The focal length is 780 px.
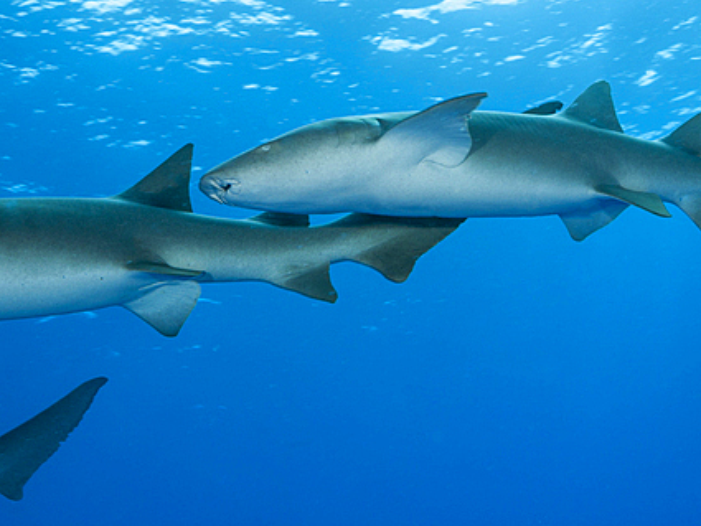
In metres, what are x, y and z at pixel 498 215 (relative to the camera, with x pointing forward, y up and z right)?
(3.45, 0.20, 0.60)

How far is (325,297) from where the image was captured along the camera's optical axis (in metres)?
3.29

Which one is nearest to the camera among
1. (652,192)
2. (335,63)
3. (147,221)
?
(147,221)

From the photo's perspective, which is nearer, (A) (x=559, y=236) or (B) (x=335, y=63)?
(B) (x=335, y=63)

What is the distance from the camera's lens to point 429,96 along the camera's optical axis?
20815 mm

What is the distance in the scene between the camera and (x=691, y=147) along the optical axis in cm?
407

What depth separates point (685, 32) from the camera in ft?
71.9

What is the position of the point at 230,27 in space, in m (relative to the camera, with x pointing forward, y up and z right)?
(17.54, 5.40, -2.80)

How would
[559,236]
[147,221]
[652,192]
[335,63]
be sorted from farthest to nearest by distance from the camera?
[559,236]
[335,63]
[652,192]
[147,221]

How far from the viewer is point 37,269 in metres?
2.82

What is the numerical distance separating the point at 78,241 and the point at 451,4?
55.3 ft

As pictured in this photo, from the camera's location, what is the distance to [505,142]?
3238 millimetres

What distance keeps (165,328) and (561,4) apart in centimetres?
1811

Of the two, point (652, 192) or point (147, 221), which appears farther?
point (652, 192)

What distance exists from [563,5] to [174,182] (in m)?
17.9

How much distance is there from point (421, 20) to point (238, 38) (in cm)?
428

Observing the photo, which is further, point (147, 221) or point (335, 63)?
point (335, 63)

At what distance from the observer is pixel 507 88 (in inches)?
872

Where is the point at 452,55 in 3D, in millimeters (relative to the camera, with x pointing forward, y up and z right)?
(20124, 5198, 2406)

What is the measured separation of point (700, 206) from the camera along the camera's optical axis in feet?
13.1

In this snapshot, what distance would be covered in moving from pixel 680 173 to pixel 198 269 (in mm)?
2218

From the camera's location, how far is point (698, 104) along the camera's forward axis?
26111 millimetres

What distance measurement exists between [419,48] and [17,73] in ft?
32.1
